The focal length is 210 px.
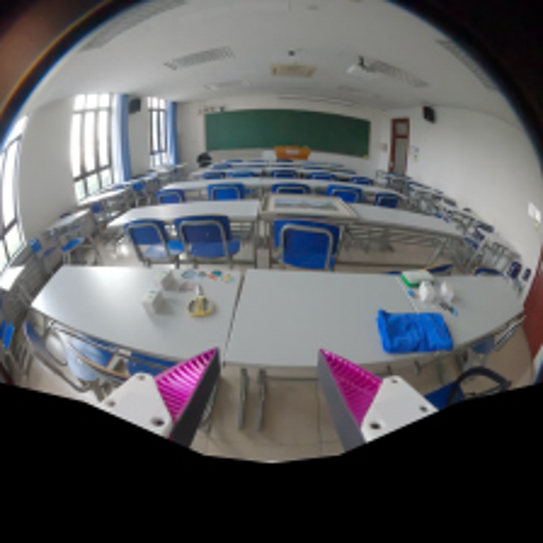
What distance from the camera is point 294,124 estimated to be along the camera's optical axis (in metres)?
5.61

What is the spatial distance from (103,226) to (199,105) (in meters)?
5.19

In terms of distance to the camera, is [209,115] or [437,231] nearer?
[437,231]

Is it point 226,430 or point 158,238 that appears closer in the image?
point 226,430

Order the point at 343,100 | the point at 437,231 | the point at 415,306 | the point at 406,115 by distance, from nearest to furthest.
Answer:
the point at 415,306 < the point at 437,231 < the point at 406,115 < the point at 343,100

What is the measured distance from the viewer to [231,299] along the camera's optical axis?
66.8cm

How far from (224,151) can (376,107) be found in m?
5.49

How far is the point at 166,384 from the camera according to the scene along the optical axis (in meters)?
0.09

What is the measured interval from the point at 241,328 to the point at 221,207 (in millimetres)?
1124

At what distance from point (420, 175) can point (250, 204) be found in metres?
5.36

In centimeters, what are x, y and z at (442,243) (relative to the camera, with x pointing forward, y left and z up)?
(159.5, -171.4, 27.3)

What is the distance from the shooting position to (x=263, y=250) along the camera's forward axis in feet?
7.78

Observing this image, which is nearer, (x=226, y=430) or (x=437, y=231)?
(x=226, y=430)

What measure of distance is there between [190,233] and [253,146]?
6058 mm

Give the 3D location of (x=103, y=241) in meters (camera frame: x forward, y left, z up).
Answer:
(2.981, 3.156, 0.552)

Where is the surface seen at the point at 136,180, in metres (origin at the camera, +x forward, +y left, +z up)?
(3.314, 2.697, 1.803)

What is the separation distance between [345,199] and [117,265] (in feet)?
9.75

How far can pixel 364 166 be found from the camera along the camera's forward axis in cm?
633.7

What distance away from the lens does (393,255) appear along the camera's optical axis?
2473 mm

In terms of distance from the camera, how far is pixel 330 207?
1449 millimetres

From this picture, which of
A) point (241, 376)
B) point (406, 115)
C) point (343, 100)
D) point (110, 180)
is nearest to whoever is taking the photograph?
point (241, 376)

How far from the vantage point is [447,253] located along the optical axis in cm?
274.3

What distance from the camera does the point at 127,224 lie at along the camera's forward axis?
1.26m
